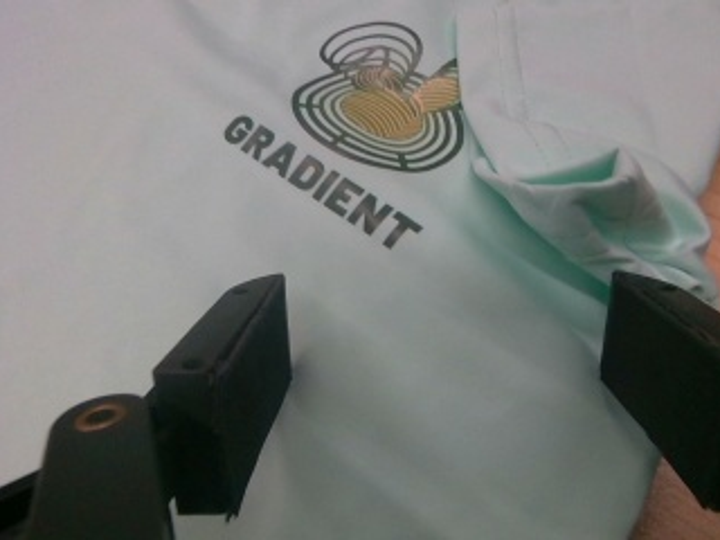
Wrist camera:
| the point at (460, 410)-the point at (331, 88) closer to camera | The point at (460, 410) |
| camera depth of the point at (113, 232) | 0.118 m |
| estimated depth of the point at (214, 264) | 0.109 m |
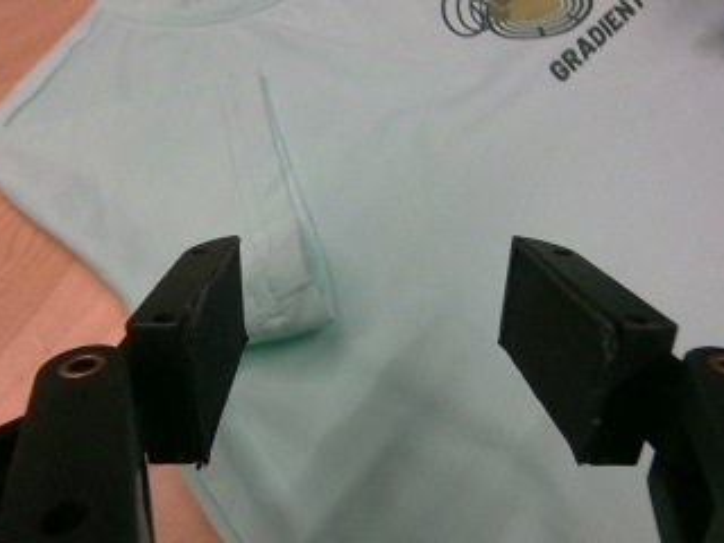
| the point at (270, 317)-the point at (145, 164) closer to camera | The point at (270, 317) |
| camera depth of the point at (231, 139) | 0.194 m |
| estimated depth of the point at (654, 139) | 0.195 m |
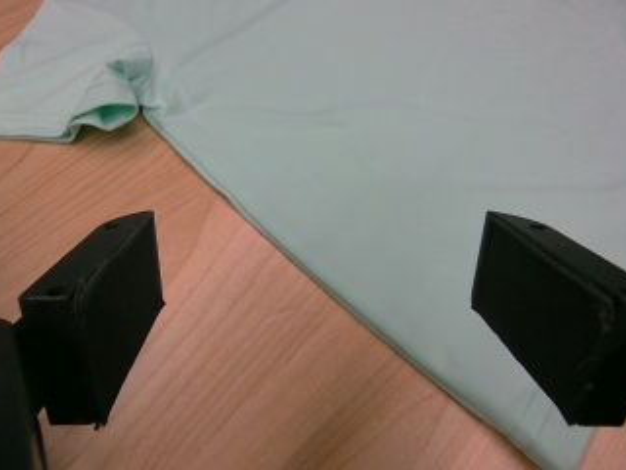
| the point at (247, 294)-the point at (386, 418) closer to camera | The point at (386, 418) |
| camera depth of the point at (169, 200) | 0.200 m |
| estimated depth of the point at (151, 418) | 0.149 m |
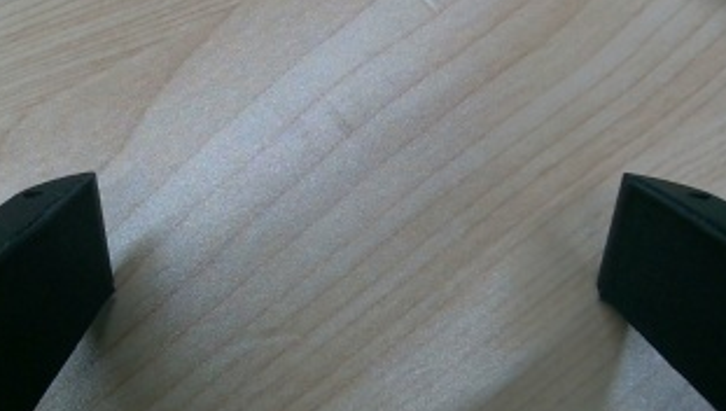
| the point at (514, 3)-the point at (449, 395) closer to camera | The point at (449, 395) |
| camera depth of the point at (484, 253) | 0.101 m |
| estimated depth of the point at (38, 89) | 0.106 m |
